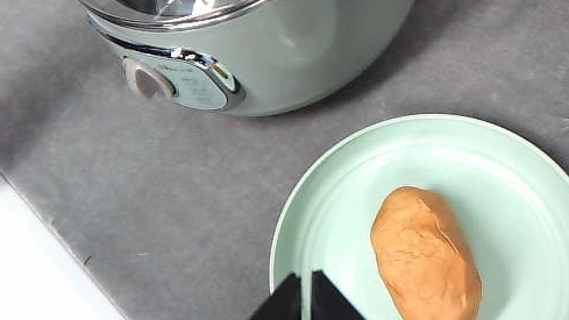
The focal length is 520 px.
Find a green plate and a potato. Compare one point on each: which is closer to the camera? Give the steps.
Green plate: at (525, 218), depth: about 33.3 cm
Potato: at (429, 276), depth: about 29.5 cm
Depths: 29.5 < 33.3
Closer: potato
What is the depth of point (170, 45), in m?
0.322
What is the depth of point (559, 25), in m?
0.377
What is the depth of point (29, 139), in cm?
49.8
